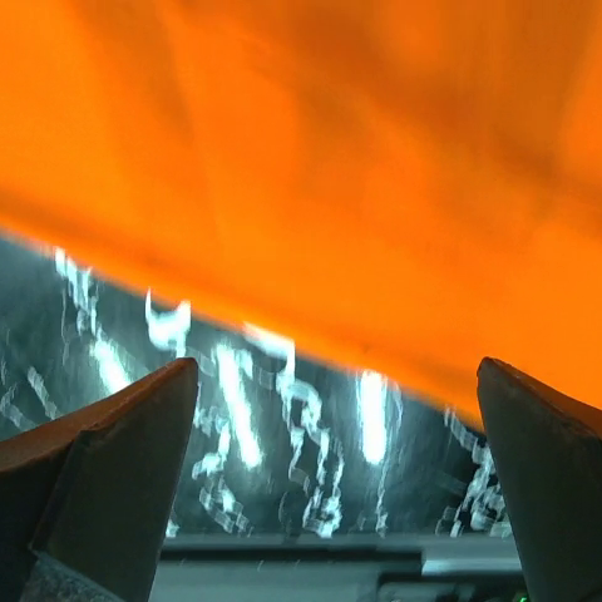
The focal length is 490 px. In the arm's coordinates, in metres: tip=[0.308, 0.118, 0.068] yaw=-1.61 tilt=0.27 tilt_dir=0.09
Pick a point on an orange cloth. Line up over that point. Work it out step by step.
Orange cloth: pixel (413, 187)
Where the gripper would land: (341, 272)
Offset right in the picture ~ 0.027 m
Offset up in the picture ~ 0.036 m
Picture right, in the arm's axes = (cos(yaw), sin(yaw)) = (cos(-1.61), sin(-1.61)) = (-0.039, -0.999)
Picture up, in the arm's axes = (-sin(yaw), cos(yaw)) = (0.999, -0.039)
Move = offset right * picture right + offset up * picture up = 0.027 * (-0.039, -0.999) + 0.036 * (0.999, -0.039) = (0.035, -0.028) m
New position = tip + move = (0.308, 0.118) + (0.035, -0.028) = (0.343, 0.090) m
Length of the move = sqrt(0.035**2 + (-0.028)**2) = 0.045 m
Lined up already (within 0.02 m)? 0.045 >= 0.02, so no
